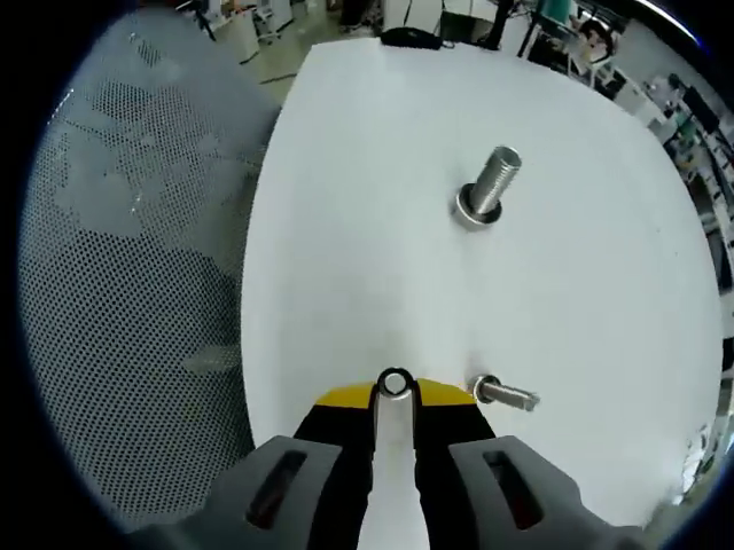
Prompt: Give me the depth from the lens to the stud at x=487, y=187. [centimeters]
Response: roughly 13.3 centimeters

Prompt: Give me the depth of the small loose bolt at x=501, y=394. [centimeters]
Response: roughly 11.2 centimeters

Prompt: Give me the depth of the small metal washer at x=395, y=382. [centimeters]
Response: roughly 12.3 centimeters

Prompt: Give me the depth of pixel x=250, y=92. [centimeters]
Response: roughly 18.7 centimeters

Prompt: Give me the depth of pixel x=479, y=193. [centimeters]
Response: roughly 14.2 centimeters

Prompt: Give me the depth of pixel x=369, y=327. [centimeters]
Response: roughly 14.9 centimeters

